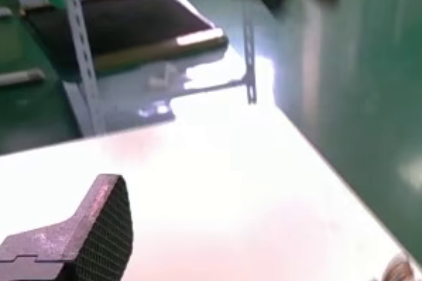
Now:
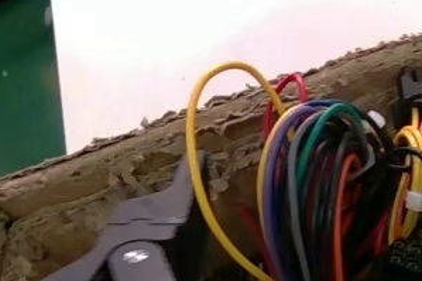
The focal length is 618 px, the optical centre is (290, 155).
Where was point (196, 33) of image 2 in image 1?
out of view
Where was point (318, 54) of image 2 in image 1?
out of view
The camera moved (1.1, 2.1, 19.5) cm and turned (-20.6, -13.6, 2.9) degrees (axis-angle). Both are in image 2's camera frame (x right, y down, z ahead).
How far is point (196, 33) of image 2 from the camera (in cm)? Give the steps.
Same point in image 1: out of view, so can't triangulate
Estimated depth ≈ 62.2 cm
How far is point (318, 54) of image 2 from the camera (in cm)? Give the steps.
Same point in image 1: out of view, so can't triangulate
Estimated depth ≈ 56.6 cm
